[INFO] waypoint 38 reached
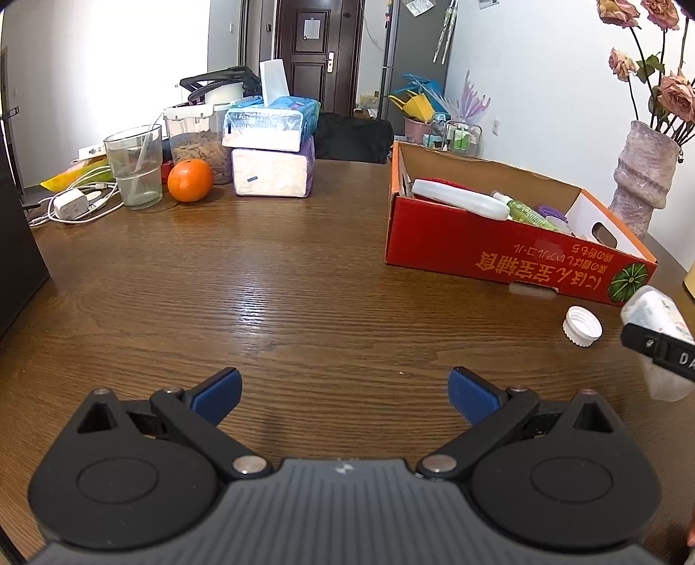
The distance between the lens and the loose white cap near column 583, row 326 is 23.6 cm.
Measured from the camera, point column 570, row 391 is 19.9 cm away.
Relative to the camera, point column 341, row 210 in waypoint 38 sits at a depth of 39.2 cm.
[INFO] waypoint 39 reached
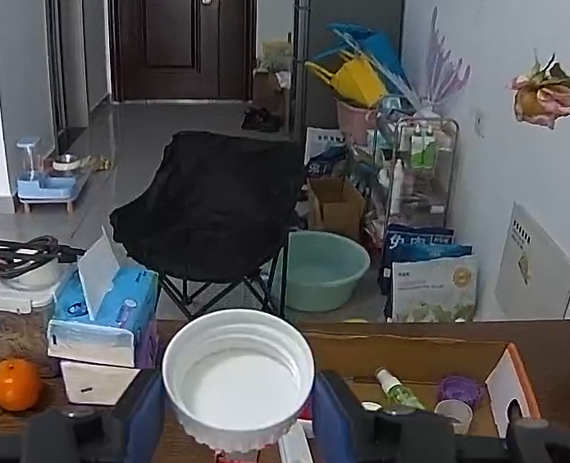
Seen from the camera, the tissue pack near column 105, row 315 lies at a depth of 64.7 cm.
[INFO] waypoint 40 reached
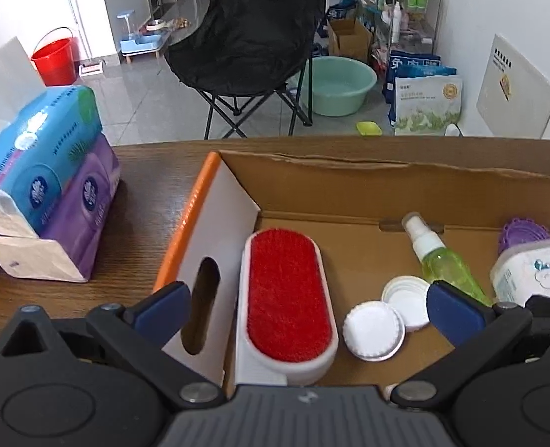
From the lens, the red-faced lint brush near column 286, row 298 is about 21.5 cm away.
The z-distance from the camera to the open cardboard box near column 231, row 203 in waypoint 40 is 28.5 cm.
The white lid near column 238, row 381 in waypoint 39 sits 15.2 cm from the camera.
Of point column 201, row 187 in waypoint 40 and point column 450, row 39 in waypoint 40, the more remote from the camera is point column 450, row 39 in waypoint 40.
